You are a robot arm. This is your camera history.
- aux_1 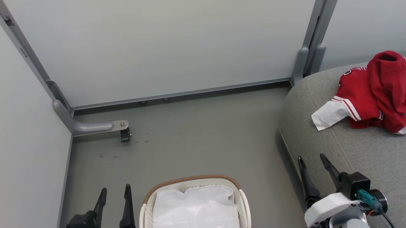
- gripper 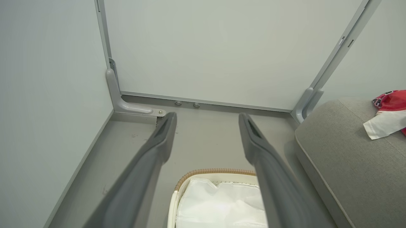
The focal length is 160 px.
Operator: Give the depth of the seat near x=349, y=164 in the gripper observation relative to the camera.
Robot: 43.7 centimeters.
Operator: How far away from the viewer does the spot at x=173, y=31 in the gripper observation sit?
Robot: 60.1 centimeters.
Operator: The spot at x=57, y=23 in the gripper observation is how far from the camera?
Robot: 30.0 centimeters.
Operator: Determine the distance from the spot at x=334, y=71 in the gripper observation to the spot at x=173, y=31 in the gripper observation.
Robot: 81.0 centimeters.
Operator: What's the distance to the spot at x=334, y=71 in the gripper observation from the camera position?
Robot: 76.3 centimeters.
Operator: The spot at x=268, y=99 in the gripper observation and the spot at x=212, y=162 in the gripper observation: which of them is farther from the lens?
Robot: The spot at x=268, y=99 in the gripper observation.
